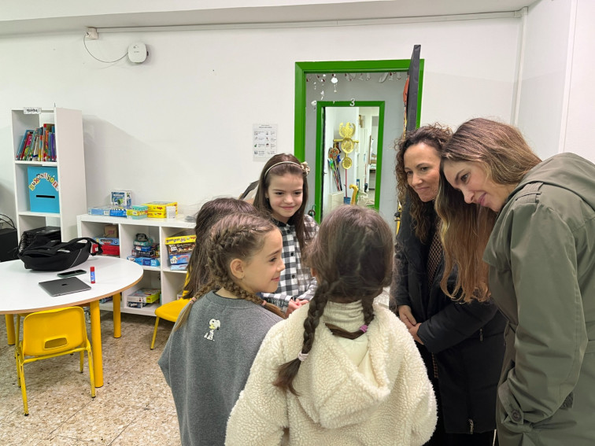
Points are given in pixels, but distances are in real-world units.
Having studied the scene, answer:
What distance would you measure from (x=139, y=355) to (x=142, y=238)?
3.59 ft

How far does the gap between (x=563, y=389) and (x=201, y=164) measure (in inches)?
134

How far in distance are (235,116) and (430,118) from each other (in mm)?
1653

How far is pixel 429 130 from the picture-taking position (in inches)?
59.9

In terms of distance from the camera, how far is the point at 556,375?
87cm

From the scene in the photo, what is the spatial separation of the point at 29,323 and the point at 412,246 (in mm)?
2078

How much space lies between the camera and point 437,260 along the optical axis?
5.04ft

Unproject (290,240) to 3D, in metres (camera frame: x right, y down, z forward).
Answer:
(-0.03, 0.07, 1.78)

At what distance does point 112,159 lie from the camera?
13.3 feet

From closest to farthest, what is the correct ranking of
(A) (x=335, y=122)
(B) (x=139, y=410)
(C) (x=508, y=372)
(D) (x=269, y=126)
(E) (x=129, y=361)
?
(C) (x=508, y=372) → (B) (x=139, y=410) → (E) (x=129, y=361) → (D) (x=269, y=126) → (A) (x=335, y=122)

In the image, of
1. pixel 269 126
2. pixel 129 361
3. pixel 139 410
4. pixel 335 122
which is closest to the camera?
pixel 139 410

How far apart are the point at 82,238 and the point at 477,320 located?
264cm

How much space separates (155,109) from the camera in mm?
3875

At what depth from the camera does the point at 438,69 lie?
3.29 metres

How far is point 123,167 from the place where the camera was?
4035 millimetres

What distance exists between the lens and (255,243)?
3.73ft

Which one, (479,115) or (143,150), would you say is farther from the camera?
(143,150)

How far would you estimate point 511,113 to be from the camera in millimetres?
3227

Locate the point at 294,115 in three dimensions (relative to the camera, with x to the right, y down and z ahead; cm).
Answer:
(-2, -92, 357)

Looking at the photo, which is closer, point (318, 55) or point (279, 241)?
point (279, 241)

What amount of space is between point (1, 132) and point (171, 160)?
1.94 meters

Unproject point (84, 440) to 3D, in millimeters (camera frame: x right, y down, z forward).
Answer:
(-1117, 1139, 2205)
